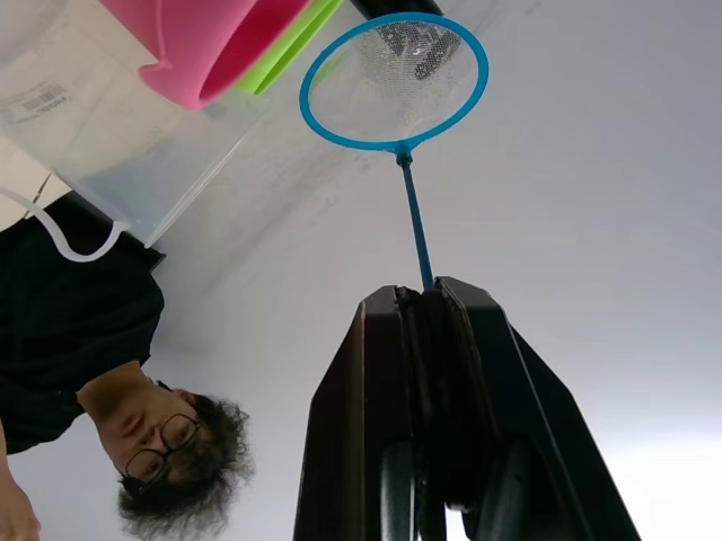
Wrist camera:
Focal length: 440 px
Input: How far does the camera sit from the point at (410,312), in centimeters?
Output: 8.1
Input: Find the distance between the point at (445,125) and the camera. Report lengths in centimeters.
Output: 18.0
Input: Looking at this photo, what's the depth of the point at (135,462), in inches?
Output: 31.7
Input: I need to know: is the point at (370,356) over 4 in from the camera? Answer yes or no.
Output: no
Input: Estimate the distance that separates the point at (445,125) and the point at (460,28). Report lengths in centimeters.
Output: 3.6
